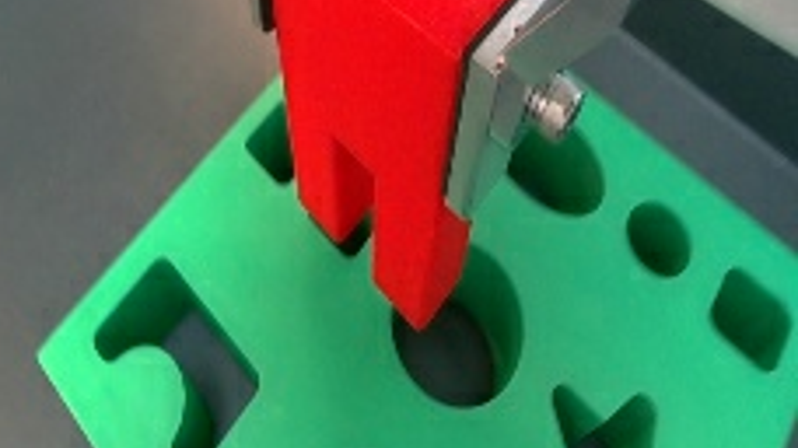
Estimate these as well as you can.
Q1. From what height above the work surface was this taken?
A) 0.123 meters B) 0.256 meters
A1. B)

